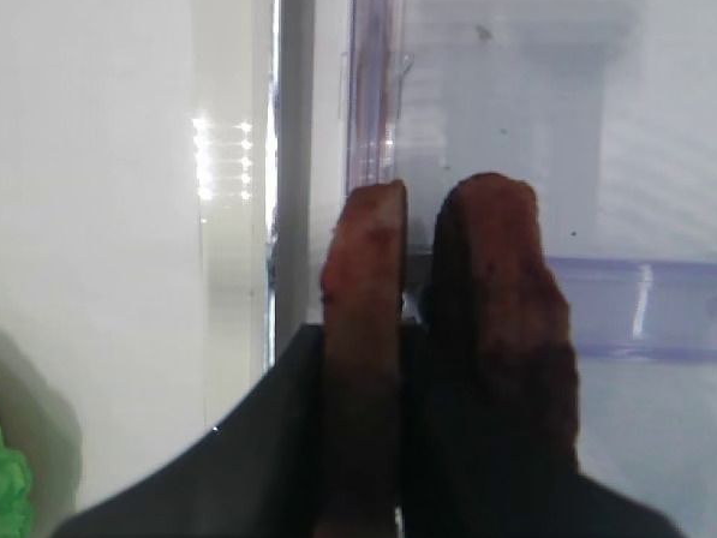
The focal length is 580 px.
1. How much distance separates the camera from the spot at pixel (495, 405), in cm?
roughly 9.8 cm
2. How much distance separates the camera from the patties at pixel (495, 287), in cm?
roughly 10.4 cm
3. How much distance separates the camera from the spot at pixel (347, 71), in cm?
roughly 17.7 cm
4. How much distance separates the camera from the spot at pixel (4, 150), in cm?
roughly 17.7 cm
